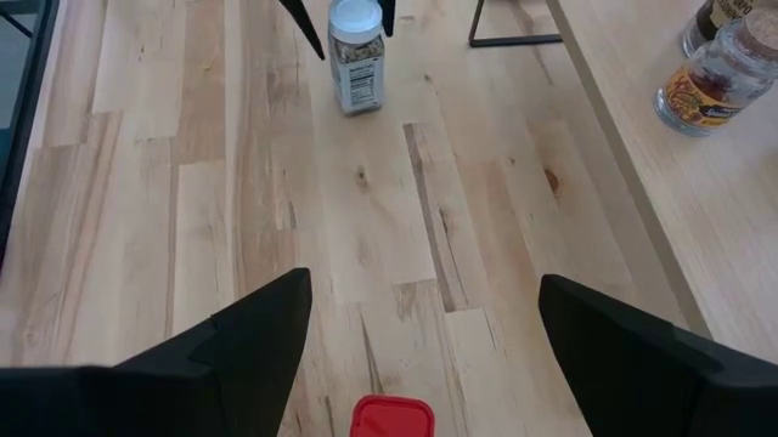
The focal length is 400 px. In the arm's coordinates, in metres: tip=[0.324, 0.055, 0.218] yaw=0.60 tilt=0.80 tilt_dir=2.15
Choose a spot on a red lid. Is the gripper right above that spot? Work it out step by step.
Red lid: at (390, 416)
Going straight down, the gripper lands at: (399, 365)
Error right in the image ≈ -0.008 m
Error up in the image ≈ -0.036 m
Image right, in the arm's axes = (cos(yaw), sin(yaw)) = (cos(0.60), sin(0.60)) = (0.825, 0.565)
Image up, in the arm's axes = (-sin(yaw), cos(yaw)) = (-0.565, 0.825)
Move = error right × image right + error up × image up = -0.008 × (0.825, 0.565) + (-0.036) × (-0.565, 0.825) = (0.014, -0.034) m
Target = tip + move = (0.324, 0.055) + (0.014, -0.034) = (0.338, 0.021) m
Length of the move = √(0.014² + (-0.034)²) = 0.037 m
Lined up (within 0.02 m)? 0.037 ≥ 0.02, so no
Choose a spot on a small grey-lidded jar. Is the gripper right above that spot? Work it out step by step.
Small grey-lidded jar: at (353, 64)
Going straight down, the gripper lands at: (399, 365)
Error right in the image ≈ -0.041 m
Error up in the image ≈ 0.239 m
Image right, in the arm's axes = (cos(yaw), sin(yaw)) = (cos(0.60), sin(0.60)) = (0.825, 0.565)
Image up, in the arm's axes = (-sin(yaw), cos(yaw)) = (-0.565, 0.825)
Move = error right × image right + error up × image up = -0.041 × (0.825, 0.565) + 0.239 × (-0.565, 0.825) = (-0.169, 0.174) m
Target = tip + move = (0.324, 0.055) + (-0.169, 0.174) = (0.155, 0.229) m
Length of the move = √((-0.169)² + 0.174²) = 0.243 m
Lined up (within 0.02 m)? 0.243 ≥ 0.02, so no
